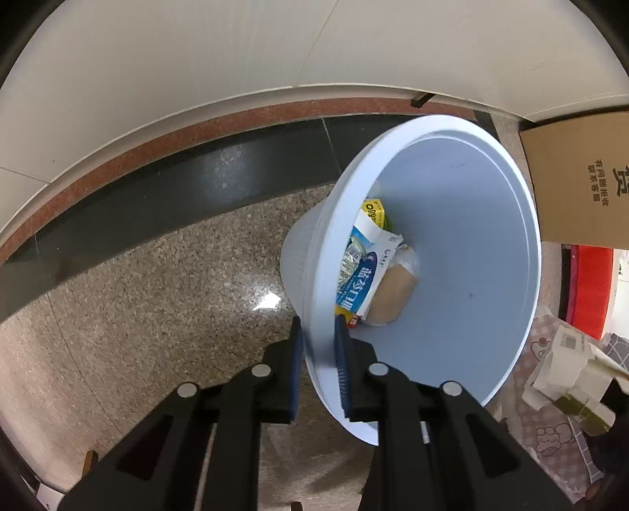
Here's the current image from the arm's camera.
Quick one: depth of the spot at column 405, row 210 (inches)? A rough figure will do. 11 in.
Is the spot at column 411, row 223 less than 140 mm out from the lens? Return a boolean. False
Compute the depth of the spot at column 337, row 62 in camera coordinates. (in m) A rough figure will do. 0.19 m.
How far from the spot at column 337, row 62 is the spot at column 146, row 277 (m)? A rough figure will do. 0.39 m.
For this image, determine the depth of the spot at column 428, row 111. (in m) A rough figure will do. 0.38 m.
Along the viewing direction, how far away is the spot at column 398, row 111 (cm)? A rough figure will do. 36 cm.
